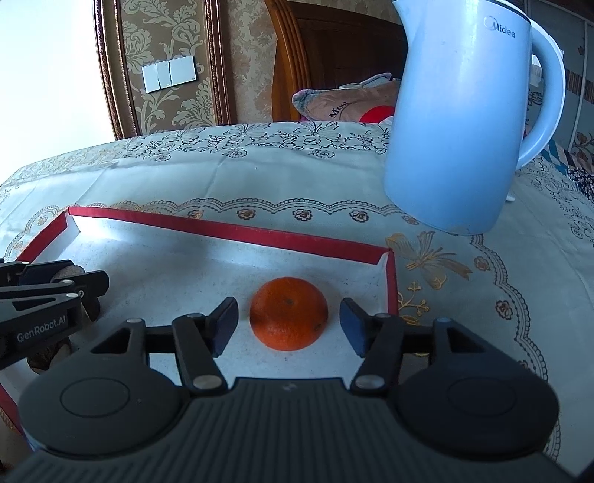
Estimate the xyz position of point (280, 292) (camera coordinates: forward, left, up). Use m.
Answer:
(0.150, 0.004, -0.032)

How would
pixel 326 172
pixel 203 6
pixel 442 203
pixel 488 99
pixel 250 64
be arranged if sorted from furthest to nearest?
pixel 250 64 → pixel 203 6 → pixel 326 172 → pixel 442 203 → pixel 488 99

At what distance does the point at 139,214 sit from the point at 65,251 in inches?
4.55

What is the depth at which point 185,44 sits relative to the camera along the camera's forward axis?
0.690 m

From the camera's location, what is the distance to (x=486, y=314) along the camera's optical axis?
0.531 ft

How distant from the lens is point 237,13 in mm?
773

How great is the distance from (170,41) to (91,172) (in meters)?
0.579

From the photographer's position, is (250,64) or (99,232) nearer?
(99,232)

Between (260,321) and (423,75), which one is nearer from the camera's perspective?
(260,321)

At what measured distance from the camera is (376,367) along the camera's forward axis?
0.204ft

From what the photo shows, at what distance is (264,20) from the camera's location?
851mm

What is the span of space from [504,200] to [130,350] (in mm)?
330

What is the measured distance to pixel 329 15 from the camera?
954 millimetres

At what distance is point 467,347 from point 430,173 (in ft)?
0.656

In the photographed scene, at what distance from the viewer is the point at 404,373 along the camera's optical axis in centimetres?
12.7

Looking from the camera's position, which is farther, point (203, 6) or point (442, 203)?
point (203, 6)

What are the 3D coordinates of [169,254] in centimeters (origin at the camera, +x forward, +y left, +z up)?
(21.9, 10.0, -1.6)

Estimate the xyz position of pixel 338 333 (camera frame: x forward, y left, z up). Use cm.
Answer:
(16.3, -3.2, -6.1)

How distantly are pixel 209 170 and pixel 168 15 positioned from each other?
0.703 m

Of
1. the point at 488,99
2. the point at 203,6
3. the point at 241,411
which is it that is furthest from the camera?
the point at 203,6

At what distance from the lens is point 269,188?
29.9cm

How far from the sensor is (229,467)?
33mm

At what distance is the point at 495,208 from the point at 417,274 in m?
0.131
